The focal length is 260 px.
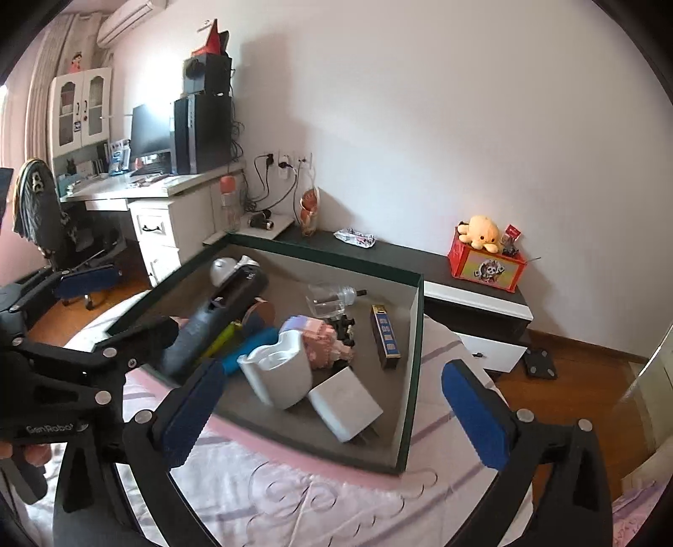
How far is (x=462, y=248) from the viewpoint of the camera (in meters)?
0.95

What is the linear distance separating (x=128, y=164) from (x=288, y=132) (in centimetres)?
131.6

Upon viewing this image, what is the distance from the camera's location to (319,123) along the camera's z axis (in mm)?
1013

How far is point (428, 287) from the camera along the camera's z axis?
0.94 metres

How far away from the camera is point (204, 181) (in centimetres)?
96.9

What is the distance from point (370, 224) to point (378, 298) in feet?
3.13

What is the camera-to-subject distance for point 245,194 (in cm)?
125.9

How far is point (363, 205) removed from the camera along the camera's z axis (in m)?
1.18

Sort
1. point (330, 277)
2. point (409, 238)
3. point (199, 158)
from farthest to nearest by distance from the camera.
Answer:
point (409, 238)
point (199, 158)
point (330, 277)

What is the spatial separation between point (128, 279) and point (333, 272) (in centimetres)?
182.4

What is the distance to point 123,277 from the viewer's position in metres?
1.45

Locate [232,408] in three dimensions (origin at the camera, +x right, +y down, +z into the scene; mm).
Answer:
(-86, 104, 195)

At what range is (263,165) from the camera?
117.1cm

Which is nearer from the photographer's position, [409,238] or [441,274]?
[441,274]

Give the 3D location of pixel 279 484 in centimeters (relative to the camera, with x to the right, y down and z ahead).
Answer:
(-3.9, 14.7, 15.0)

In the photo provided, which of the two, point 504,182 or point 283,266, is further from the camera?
point 504,182

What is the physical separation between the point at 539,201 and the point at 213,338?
137.8 centimetres

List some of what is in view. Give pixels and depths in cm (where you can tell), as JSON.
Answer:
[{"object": "white cube charger", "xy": [345, 399], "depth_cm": 18.6}, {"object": "small dark carton", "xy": [385, 336], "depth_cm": 25.9}, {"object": "office chair", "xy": [42, 210]}, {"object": "white holder", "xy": [277, 374], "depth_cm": 18.3}]
